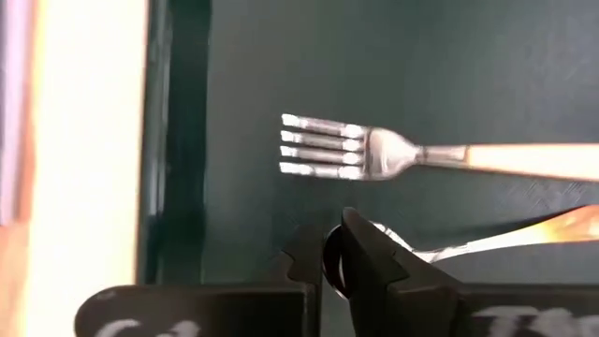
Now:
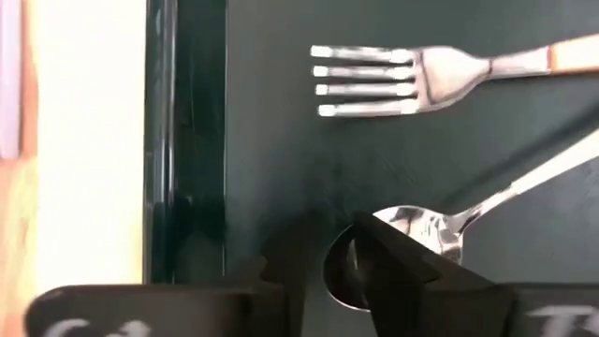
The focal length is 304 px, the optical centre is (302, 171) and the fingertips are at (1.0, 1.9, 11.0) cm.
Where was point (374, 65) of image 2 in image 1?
[331, 136]
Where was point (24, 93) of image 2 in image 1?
[22, 170]
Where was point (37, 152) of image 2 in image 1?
[32, 215]
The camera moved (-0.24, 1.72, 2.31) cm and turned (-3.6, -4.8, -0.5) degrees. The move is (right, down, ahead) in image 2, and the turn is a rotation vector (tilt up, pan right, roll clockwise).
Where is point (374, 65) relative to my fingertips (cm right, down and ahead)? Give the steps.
In image 1: (331, 136)
Lens distortion: small
Without the rotation = (331, 136) rotated by (3.6, 4.8, 0.5) degrees = (358, 116)
Shift in y = 116 - 65 = 51 px
Pixels from centre = 116 - 171 = -55 px
Depth = (focal length * move down - pixels from centre * move ahead) / shift = (304 * 1.72 - (-55) * 2.31) / 51 = (522.88 - (-127.05)) / 51 = 649.93 / 51 = 12.7 cm
Right of the camera = (x - centre x) * depth / focal length = (374 - 302) * 12.7 / 304 = 3.0 cm
Down from the camera = (y - centre y) * depth / focal length = (65 - 171) * 12.7 / 304 = -4.4 cm
From the fingertips = (right, down, depth) - fingertips = (3.0, -4.4, 12.7) - (1.0, 1.9, 11.0) = (2.0, -6.3, 1.7) cm
Between the fingers? no
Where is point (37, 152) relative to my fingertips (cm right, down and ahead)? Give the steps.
In image 1: (32, 215)
Lens distortion: small
Without the rotation = (32, 215) rotated by (3.6, 4.8, 0.5) degrees = (76, 191)
Shift in x = 76 - 37 = 39 px
Pixels from centre = 76 - 302 = -226 px
Depth = (focal length * move right - pixels from centre * move ahead) / shift = (304 * (-0.24) - (-226) * 2.31) / 39 = (-72.96 - (-522.06)) / 39 = 449.1 / 39 = 11.5 cm
Right of the camera = (x - centre x) * depth / focal length = (37 - 302) * 11.5 / 304 = -10.0 cm
Down from the camera = (y - centre y) * depth / focal length = (152 - 171) * 11.5 / 304 = -0.7 cm
From the fingertips = (right, down, depth) - fingertips = (-10.0, -0.7, 11.5) - (1.0, 1.9, 11.0) = (-11.0, -2.6, 0.5) cm
Between the fingers? no
